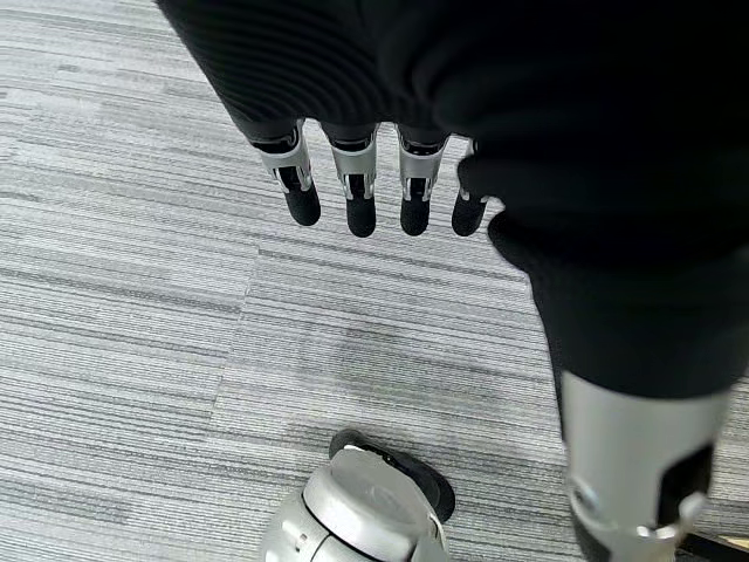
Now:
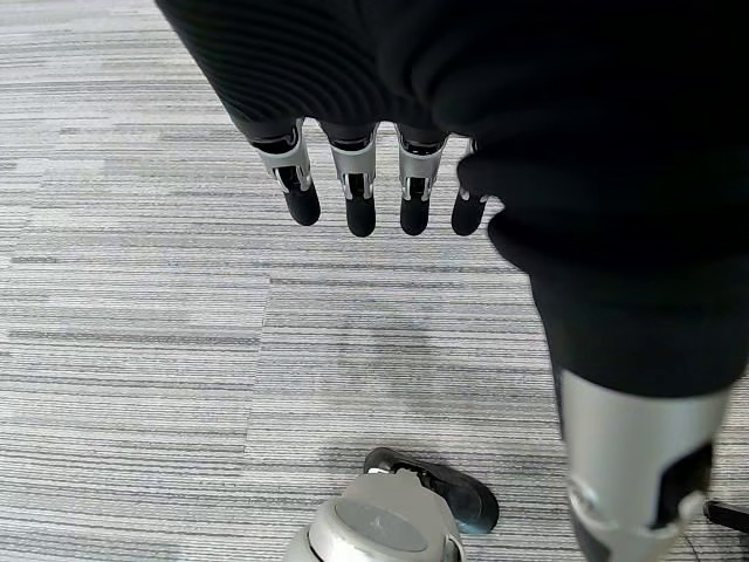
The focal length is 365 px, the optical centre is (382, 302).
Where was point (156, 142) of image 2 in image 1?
[158, 94]
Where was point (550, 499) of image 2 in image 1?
[505, 498]
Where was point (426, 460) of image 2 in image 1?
[391, 447]
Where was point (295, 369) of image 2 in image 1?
[273, 343]
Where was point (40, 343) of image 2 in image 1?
[9, 281]
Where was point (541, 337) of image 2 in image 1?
[516, 343]
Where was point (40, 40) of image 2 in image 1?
out of view
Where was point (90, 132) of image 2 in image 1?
[91, 73]
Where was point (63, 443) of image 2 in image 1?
[21, 386]
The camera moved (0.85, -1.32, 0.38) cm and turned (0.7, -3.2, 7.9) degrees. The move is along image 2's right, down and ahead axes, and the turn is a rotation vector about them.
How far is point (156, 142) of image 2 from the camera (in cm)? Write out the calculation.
Match in image 1: (158, 94)
Lens distortion: small
With the camera's turn undone = (158, 94) rotated by (-0.7, 3.2, -7.9) degrees = (162, 137)
Parallax in x = 162 − 156 = 6 px, too small to triangulate
Estimated depth ≈ 64.9 cm
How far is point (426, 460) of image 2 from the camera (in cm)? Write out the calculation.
Match in image 1: (391, 447)
Lens distortion: small
With the camera's turn undone = (391, 447) rotated by (-0.7, 3.2, -7.9) degrees = (432, 449)
Parallax in y = 449 − 460 = -11 px
Pixels from centre = 449 − 302 = 147 px
Depth = (focal length × move down − pixels from centre × move ahead) / parallax = (365 × (-1.32) − 147 × 0.38) / (-11) = (-481.8 − 55.86) / (-11) = -537.66 / (-11) = 48.9 cm
